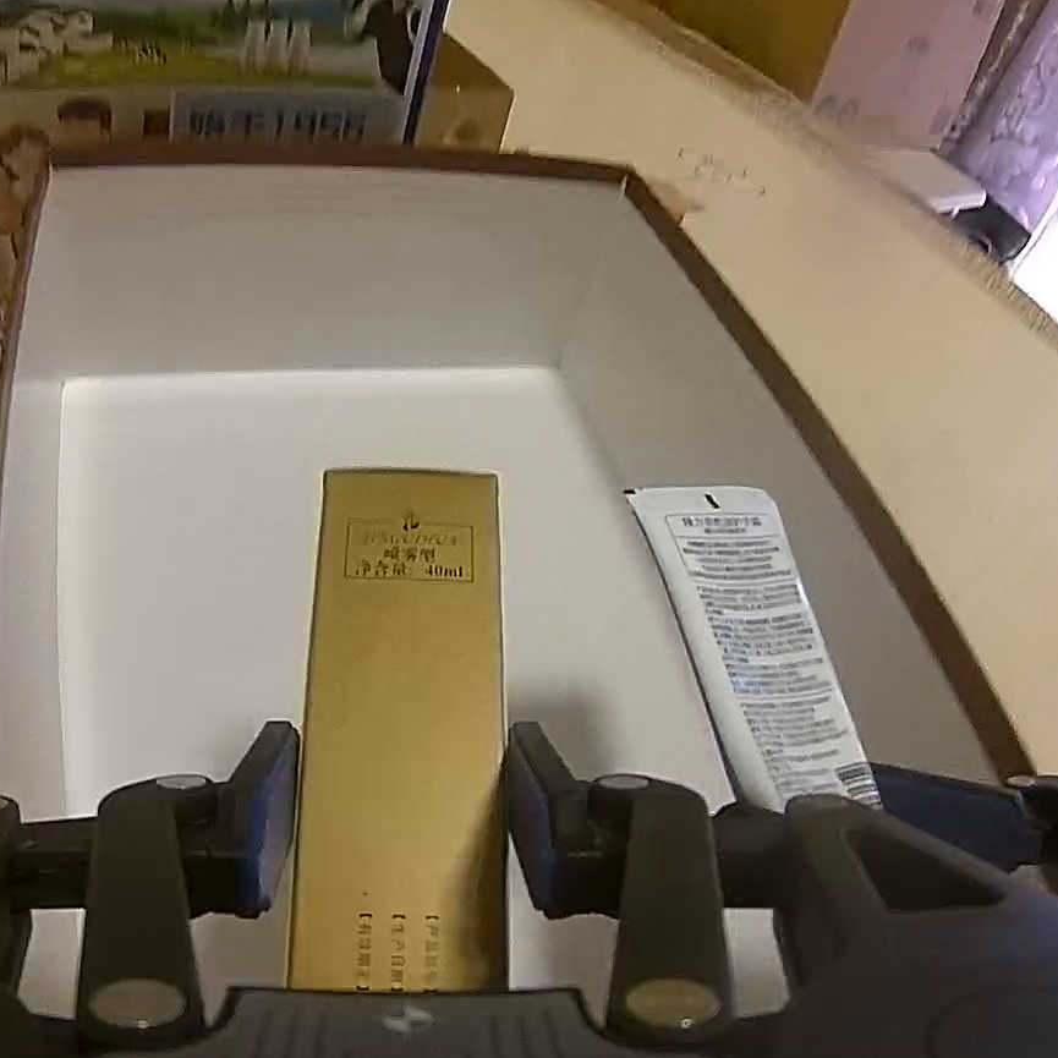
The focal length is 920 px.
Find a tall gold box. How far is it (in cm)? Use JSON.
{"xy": [400, 833], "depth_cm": 13.7}
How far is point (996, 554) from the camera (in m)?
0.44
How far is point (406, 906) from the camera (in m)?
0.13
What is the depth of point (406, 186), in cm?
35.1
